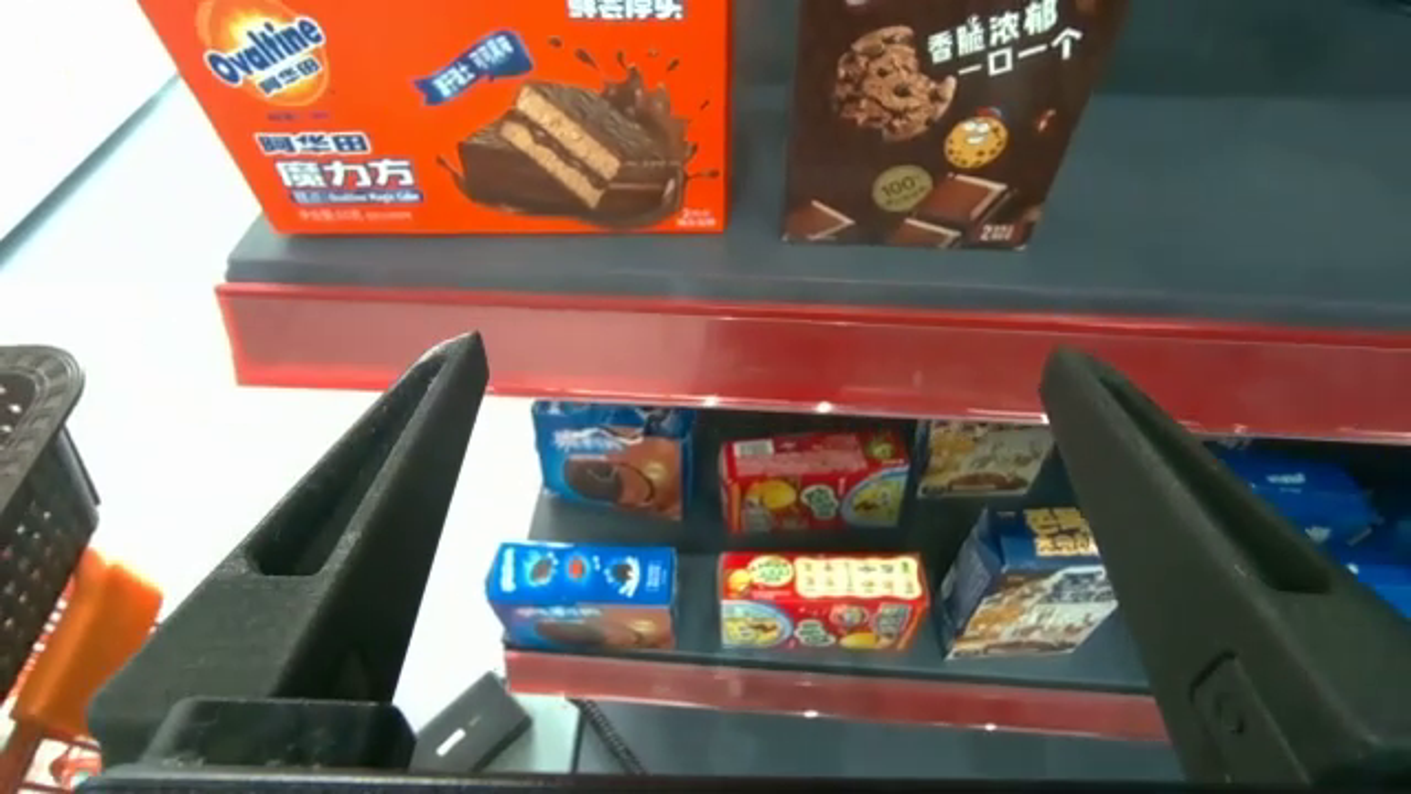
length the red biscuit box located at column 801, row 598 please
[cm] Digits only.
14.5
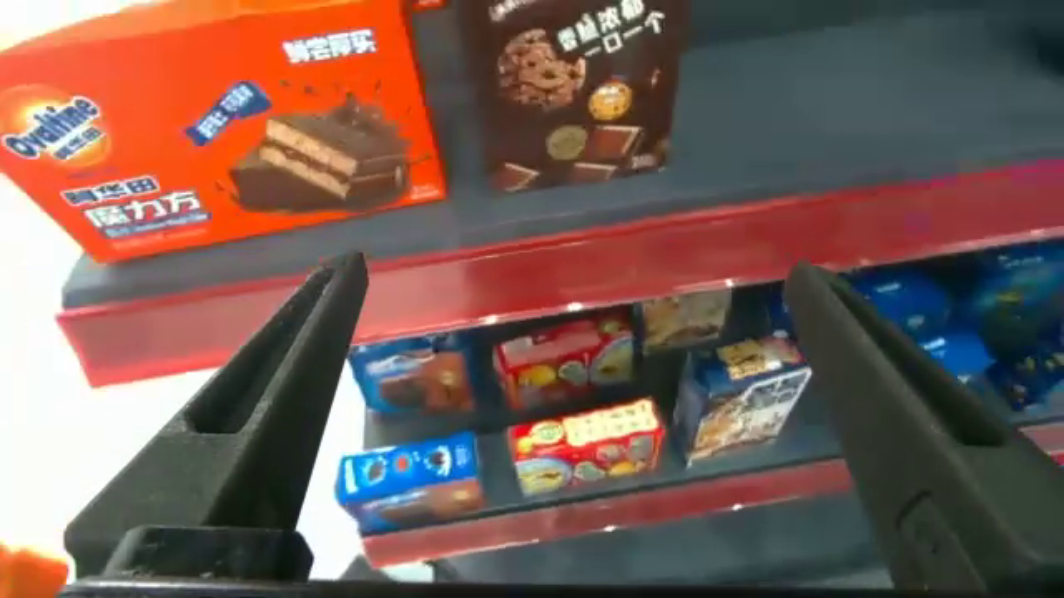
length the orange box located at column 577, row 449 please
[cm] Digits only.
14.4
